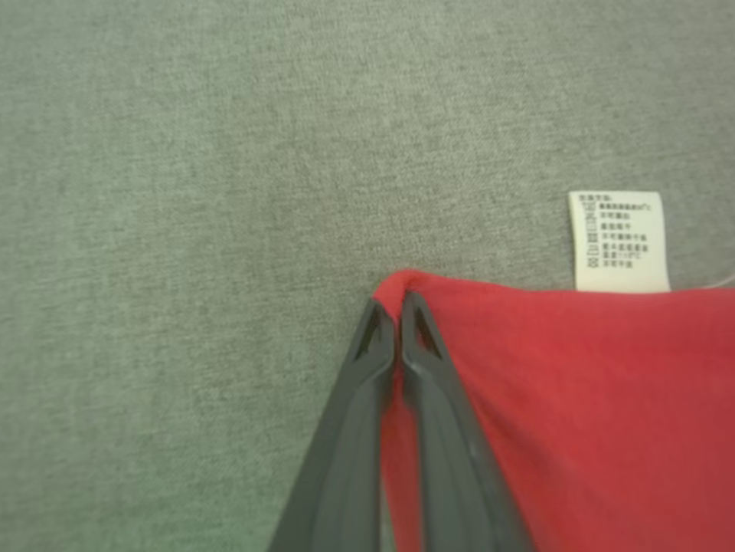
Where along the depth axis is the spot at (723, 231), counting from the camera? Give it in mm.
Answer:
92 millimeters.
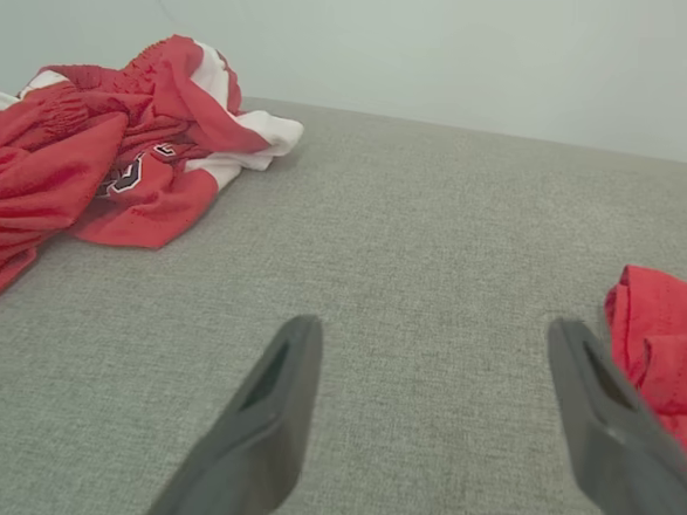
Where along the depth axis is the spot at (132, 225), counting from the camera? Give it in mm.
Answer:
280 millimeters.
